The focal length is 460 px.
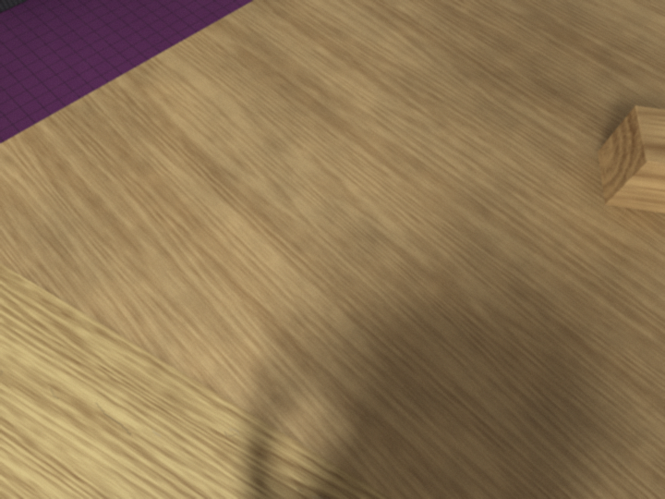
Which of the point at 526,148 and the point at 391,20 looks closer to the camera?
the point at 526,148

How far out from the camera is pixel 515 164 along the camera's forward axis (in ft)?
0.936

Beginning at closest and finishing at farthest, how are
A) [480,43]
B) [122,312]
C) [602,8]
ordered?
[122,312] → [480,43] → [602,8]

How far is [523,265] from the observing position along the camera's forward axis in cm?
25.2

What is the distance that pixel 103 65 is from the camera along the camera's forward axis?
1.209 metres

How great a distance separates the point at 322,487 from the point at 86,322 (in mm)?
139

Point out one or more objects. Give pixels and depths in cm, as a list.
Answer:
- cube [635, 162]: 24.7 cm

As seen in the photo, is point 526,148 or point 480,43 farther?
point 480,43

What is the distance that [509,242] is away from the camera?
0.259 m

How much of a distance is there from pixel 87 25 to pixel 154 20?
18.2 cm

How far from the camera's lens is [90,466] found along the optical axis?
20.0 centimetres

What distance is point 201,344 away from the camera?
227mm

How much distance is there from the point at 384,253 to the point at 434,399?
0.080 meters

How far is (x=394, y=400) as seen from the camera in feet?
0.712

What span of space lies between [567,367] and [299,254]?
146 mm

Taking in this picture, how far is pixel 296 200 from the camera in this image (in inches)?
10.57

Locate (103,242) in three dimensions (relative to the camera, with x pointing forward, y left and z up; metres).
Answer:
(0.252, 0.124, 0.004)

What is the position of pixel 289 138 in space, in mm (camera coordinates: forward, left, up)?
(290, 27, 70)
